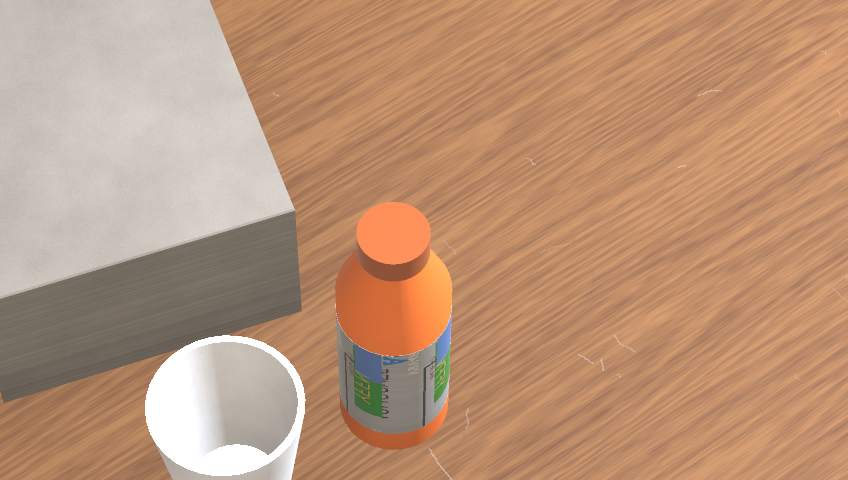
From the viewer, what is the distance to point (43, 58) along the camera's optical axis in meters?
1.072

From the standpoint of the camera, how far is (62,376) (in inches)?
42.19

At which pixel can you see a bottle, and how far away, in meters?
(393,330), 0.978 meters

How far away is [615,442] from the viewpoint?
1065 millimetres

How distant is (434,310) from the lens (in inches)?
38.62

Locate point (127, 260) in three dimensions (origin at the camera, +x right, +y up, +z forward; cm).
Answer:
(-12.6, -0.9, 101.4)

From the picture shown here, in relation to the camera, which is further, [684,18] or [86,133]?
[684,18]

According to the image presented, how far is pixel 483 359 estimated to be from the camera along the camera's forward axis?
1.088 m

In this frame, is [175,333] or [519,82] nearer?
[175,333]

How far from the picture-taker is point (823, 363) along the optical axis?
1.088 m

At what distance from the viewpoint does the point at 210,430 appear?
1.045 metres

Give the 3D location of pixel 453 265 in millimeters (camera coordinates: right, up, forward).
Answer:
(14, -12, 1115)

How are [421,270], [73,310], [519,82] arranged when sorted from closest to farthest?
[421,270] < [73,310] < [519,82]

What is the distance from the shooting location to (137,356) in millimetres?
1081

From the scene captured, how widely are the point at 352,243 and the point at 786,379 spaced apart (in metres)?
0.212

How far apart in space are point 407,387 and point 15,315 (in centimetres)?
17.1

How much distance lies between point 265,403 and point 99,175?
0.404ft

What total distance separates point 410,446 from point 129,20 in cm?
23.2
